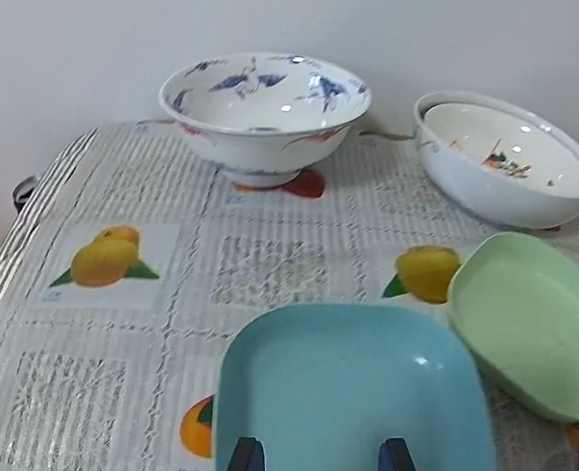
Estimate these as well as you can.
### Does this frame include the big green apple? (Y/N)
N

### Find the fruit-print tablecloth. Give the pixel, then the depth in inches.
(98, 384), 9 in

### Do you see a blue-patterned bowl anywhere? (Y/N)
Y

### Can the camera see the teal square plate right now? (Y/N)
Y

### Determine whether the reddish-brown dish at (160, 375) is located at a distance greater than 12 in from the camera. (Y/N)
I can't spot any reddish-brown dish.

